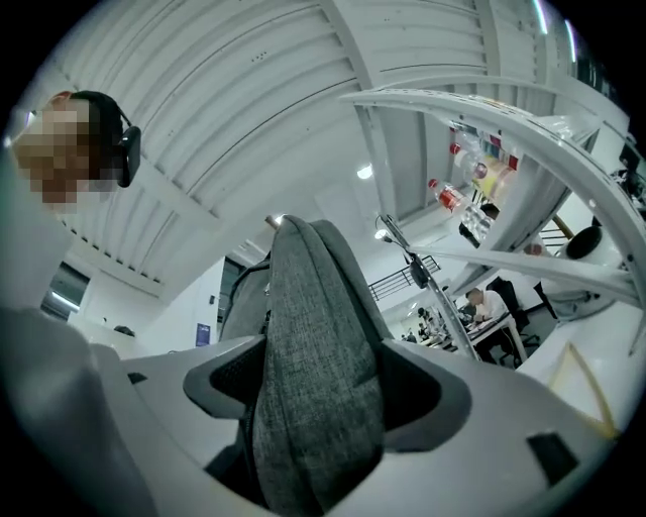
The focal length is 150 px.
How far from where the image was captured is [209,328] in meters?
2.73

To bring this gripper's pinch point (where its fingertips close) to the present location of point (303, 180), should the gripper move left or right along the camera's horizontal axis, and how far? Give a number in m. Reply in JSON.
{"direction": "left", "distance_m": 0.166}

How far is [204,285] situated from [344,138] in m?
3.95

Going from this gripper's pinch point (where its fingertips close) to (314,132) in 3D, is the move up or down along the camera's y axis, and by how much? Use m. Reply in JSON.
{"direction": "up", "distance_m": 1.293}

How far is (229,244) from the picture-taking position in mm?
1681

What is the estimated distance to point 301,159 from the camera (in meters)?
1.39

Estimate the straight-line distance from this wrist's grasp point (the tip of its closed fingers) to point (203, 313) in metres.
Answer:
3.84

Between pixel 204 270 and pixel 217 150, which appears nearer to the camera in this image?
pixel 217 150

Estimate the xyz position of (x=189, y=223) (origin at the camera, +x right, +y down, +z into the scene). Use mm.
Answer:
(-1621, -470, 1513)

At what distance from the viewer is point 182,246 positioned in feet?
5.65

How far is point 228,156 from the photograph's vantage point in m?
1.15

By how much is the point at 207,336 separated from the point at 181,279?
5.048 ft

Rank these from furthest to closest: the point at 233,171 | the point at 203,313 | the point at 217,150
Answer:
the point at 203,313 > the point at 233,171 > the point at 217,150

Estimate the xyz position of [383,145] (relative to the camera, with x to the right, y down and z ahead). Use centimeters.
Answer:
(22.7, -42.3, 45.7)

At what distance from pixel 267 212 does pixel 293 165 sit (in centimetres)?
56.4

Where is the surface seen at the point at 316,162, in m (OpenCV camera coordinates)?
(-0.047, -1.050, 1.442)

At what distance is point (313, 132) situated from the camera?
1.21 metres

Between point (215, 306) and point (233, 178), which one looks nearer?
point (233, 178)

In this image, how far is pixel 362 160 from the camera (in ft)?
5.01

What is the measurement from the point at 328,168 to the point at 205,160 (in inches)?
49.81

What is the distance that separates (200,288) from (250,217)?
8.959 ft

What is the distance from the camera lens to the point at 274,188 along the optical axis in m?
1.45

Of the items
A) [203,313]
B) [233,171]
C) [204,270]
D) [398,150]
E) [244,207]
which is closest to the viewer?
[398,150]

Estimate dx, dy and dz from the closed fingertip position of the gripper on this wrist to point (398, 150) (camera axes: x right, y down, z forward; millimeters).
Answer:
(306, -482, 371)

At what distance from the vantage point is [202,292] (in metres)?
2.97

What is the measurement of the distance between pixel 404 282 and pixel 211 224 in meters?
7.88

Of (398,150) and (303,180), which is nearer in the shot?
(398,150)
